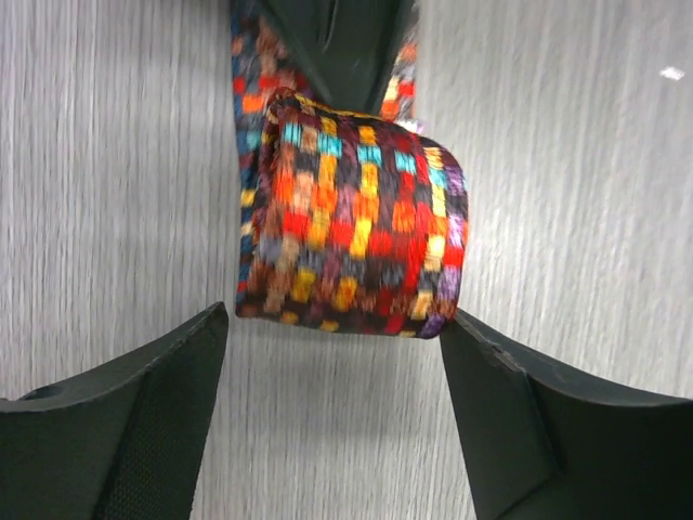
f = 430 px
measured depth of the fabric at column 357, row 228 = 112mm
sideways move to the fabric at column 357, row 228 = Right: 6mm
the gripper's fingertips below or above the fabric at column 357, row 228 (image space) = Below
